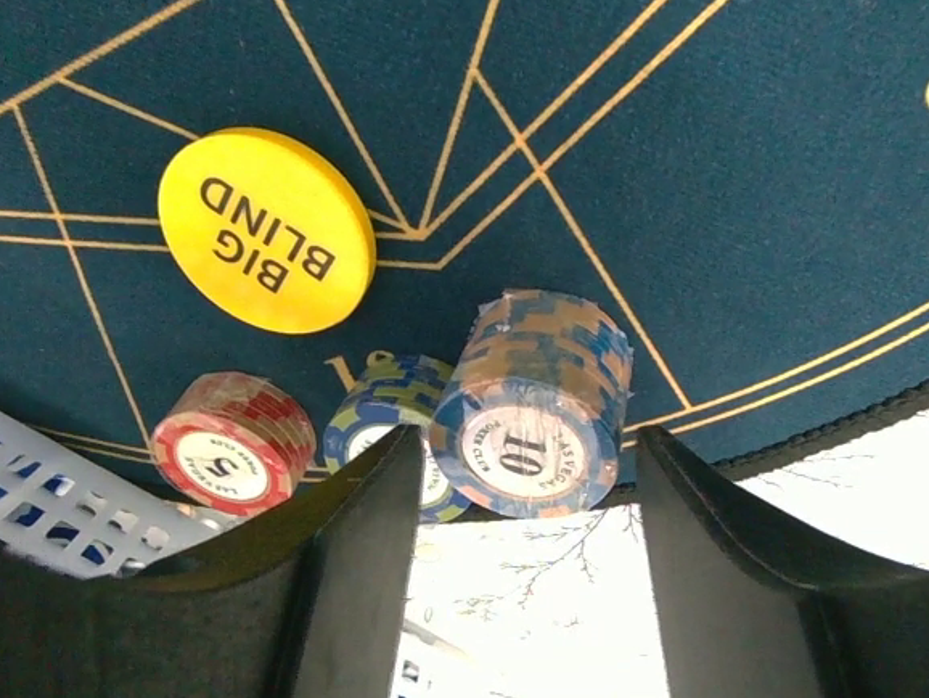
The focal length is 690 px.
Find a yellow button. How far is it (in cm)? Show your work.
Pixel: (267, 232)
Edges: (185, 147), (350, 312)
Size in the image = √((350 - 185)² + (312 - 147)²) = 233 px
Actual size ≈ 4.9 cm
Distance = focal length × actual size / size in the image = 690 × 4.9 / 233 = 14.5 cm
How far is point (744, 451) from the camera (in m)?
0.176
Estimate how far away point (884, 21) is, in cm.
11.6
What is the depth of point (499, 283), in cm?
16.0
